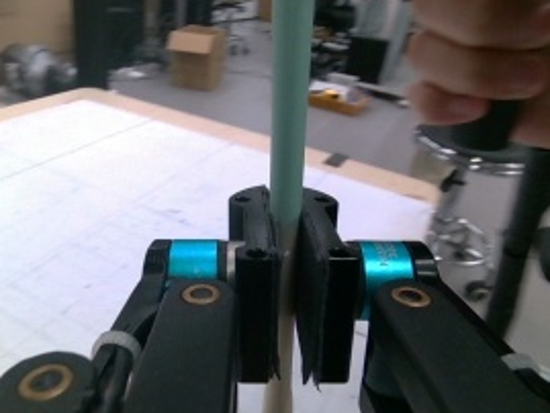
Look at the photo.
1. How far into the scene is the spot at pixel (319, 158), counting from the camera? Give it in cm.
59.7
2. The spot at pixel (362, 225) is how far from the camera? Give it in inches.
16.9
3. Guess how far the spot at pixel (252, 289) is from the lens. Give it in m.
0.078
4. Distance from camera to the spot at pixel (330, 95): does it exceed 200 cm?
yes
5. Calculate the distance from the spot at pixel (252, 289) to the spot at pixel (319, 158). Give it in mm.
528
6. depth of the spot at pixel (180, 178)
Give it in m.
0.457
